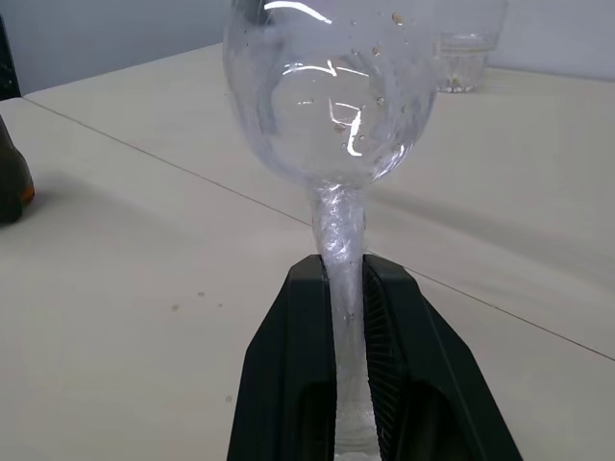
<question>What distance is there between the spot at (324, 194) and the spot at (406, 214)? (in m) A rough figure will do.</question>
<answer>0.16</answer>
<question>Please report the distance between the lens and the spot at (406, 214). (in m) A rough figure will do.</question>
<answer>0.26</answer>
<question>For this image, is the spot at (324, 194) less than 0.07 m away from the camera?</question>
<answer>No</answer>
<question>From where the camera sits, does the spot at (459, 266) lie nearer than the spot at (234, 186)?</question>
<answer>Yes</answer>
<question>What is the distance between the camera and the spot at (181, 189)? (in m) A rough figure will do.</question>
<answer>0.30</answer>
<question>Tell me how far into the scene the spot at (353, 254) sits, measured from the camera. (in m) A rough figure will do.</question>
<answer>0.09</answer>
<question>how far is it the spot at (459, 266) to the spot at (181, 189)
(in m) A rough figure will do.</question>
<answer>0.21</answer>
